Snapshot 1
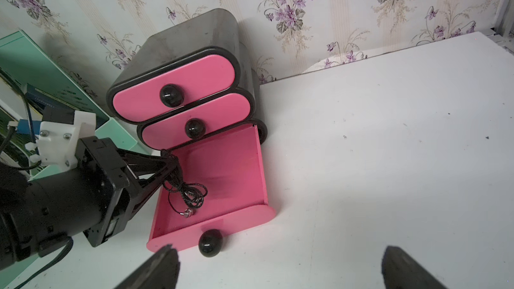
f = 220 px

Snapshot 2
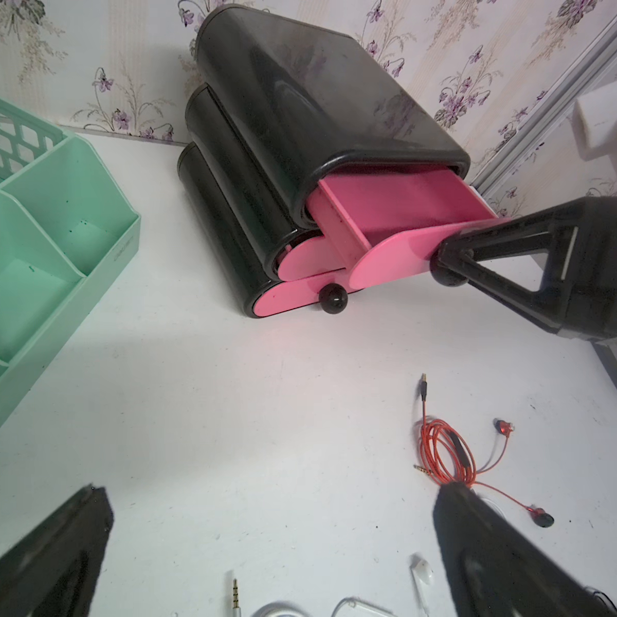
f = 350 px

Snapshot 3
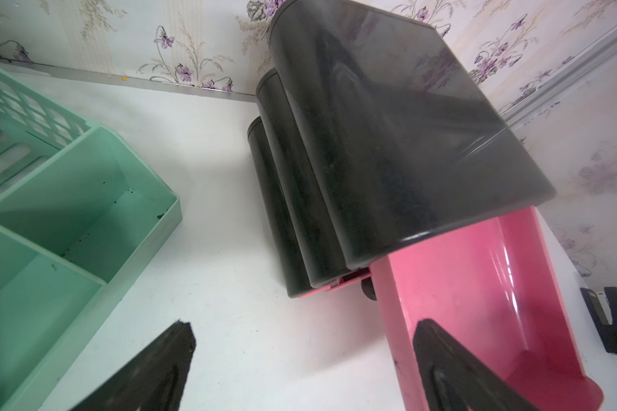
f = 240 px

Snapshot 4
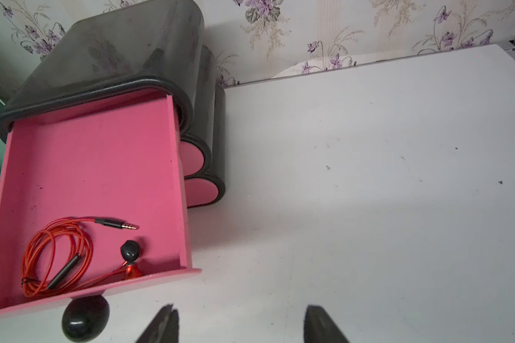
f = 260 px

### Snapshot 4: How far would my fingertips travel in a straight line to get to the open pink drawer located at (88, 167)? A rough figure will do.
Approximately 23 centimetres

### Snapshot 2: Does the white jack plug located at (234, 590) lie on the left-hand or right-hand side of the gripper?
Left

